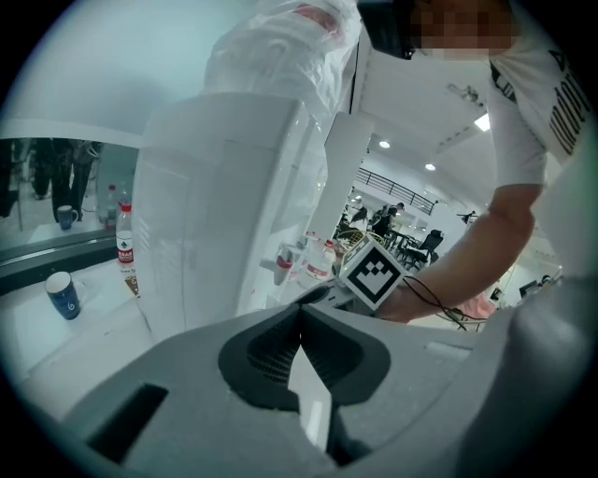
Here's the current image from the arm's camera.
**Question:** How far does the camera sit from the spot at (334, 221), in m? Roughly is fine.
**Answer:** 1.4

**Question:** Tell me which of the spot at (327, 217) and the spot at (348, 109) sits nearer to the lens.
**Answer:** spot at (327, 217)

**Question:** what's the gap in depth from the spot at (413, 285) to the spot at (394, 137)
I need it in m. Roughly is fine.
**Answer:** 2.0

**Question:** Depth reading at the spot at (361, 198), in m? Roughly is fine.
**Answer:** 5.1

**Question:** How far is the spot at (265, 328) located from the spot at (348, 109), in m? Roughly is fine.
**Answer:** 3.1

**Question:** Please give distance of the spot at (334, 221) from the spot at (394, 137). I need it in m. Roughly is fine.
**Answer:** 2.6

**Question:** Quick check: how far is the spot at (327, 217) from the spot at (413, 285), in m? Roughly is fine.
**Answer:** 1.3

